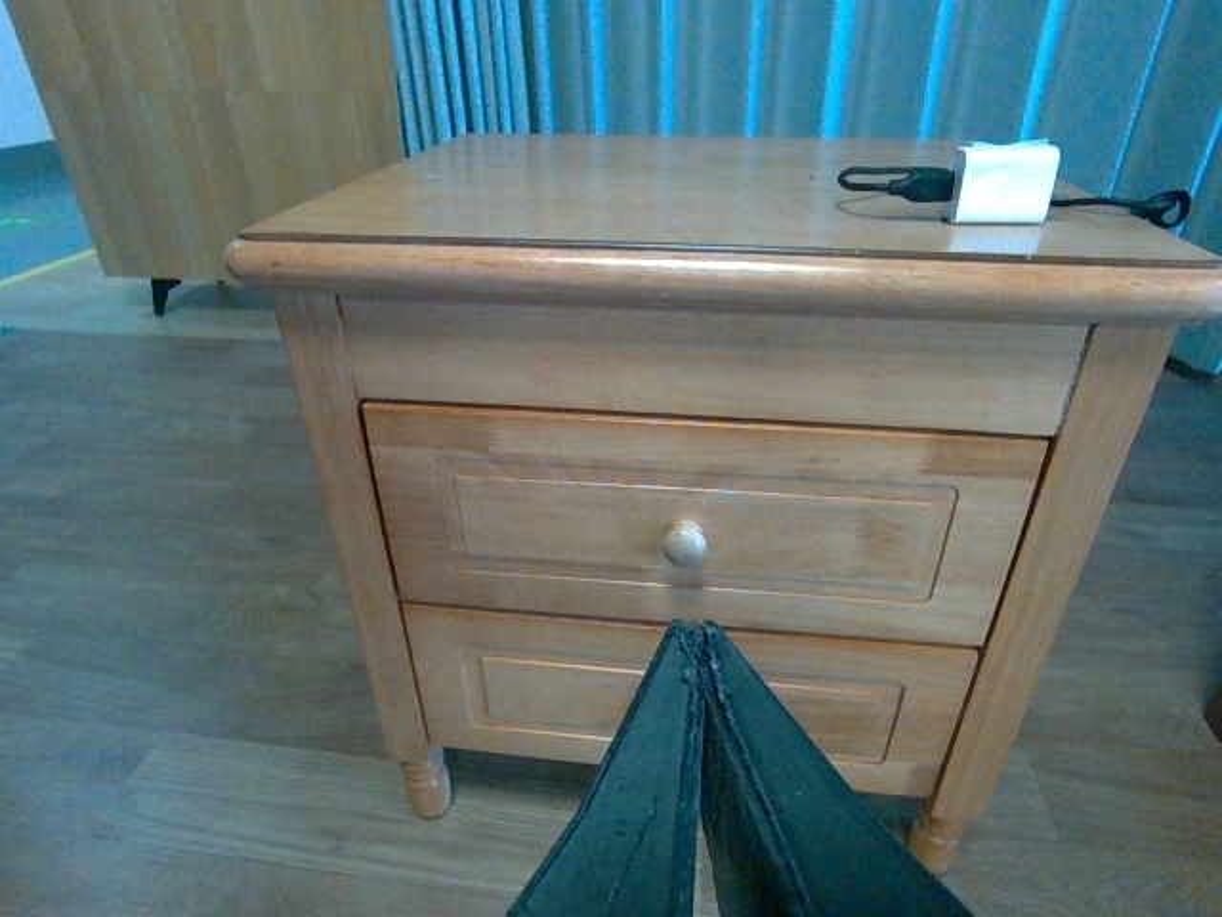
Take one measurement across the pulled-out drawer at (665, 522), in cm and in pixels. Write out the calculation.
Physical size ≈ 37.0 cm
Opposite edges: (383, 507), (1014, 542)
Size in the image = √((1014 - 383)² + (542 - 507)²) = 632 px
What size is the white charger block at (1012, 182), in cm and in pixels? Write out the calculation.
Physical size ≈ 5.2 cm
Opposite edges: (955, 182), (1054, 182)
Size in the image = 1054 - 955 = 99 px
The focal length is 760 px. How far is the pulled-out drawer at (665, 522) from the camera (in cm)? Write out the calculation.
Distance from the camera = focal length × physical size / size in the image = 760 × 37.0 / 632 = 44.5 cm
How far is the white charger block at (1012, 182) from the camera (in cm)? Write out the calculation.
Distance from the camera = focal length × physical size / size in the image = 760 × 5.2 / 99 = 39.9 cm
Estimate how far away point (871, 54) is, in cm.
122.0
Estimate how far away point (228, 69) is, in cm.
141.2
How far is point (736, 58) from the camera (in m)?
1.23
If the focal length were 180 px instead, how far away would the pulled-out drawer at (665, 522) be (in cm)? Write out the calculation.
Distance from the camera = focal length × physical size / size in the image = 180 × 37.0 / 632 = 10.5 cm
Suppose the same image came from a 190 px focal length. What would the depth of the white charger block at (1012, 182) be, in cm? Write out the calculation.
Distance from the camera = focal length × physical size / size in the image = 190 × 5.2 / 99 = 10.0 cm
